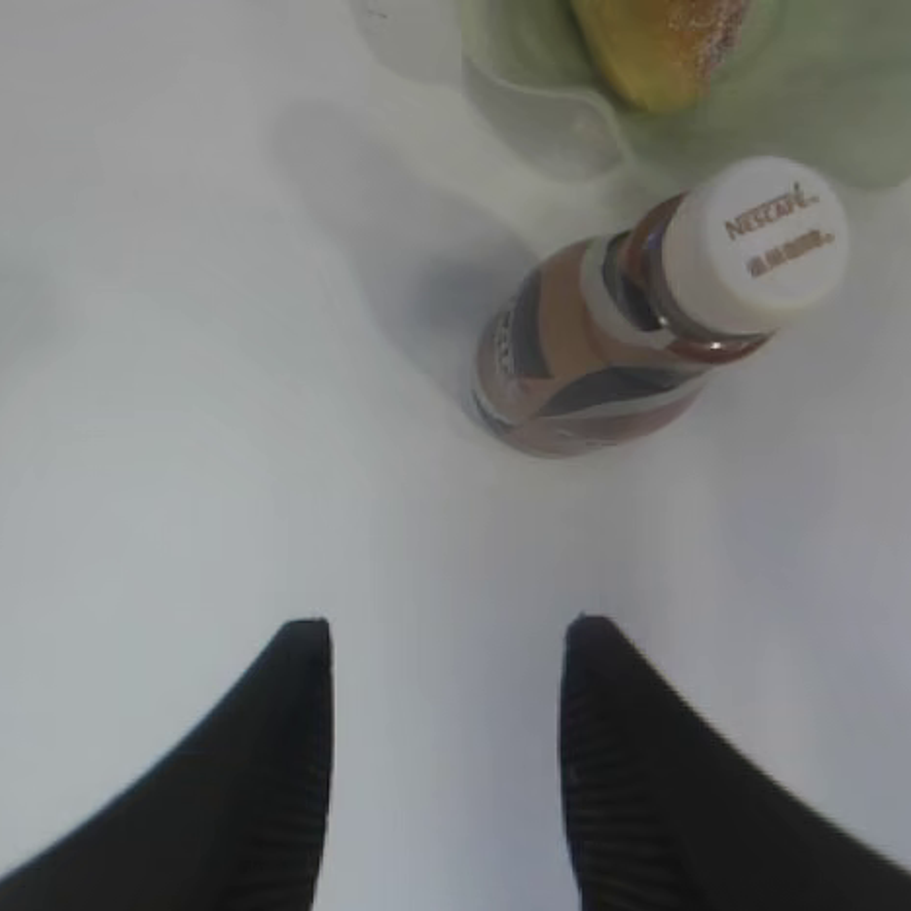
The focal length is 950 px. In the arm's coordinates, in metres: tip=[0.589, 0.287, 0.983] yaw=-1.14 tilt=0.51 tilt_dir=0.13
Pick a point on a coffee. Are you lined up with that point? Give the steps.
Coffee: pixel (625, 341)
Going straight down, the gripper lands at: (338, 596)
Offset right in the picture ≈ 0.057 m
Offset up in the picture ≈ 0.065 m
Picture right, in the arm's axes = (cos(yaw), sin(yaw)) = (cos(-1.14), sin(-1.14)) = (0.418, -0.909)
Picture up, in the arm's axes = (-sin(yaw), cos(yaw)) = (0.909, 0.418)
Move = offset right × picture right + offset up × picture up = 0.057 × (0.418, -0.909) + 0.065 × (0.909, 0.418) = (0.083, -0.025) m
Target = tip + move = (0.589, 0.287) + (0.083, -0.025) = (0.672, 0.262) m
Length of the move = √(0.083² + (-0.025)²) = 0.087 m
Lined up (within 0.02 m)? 0.087 ≥ 0.02, so no
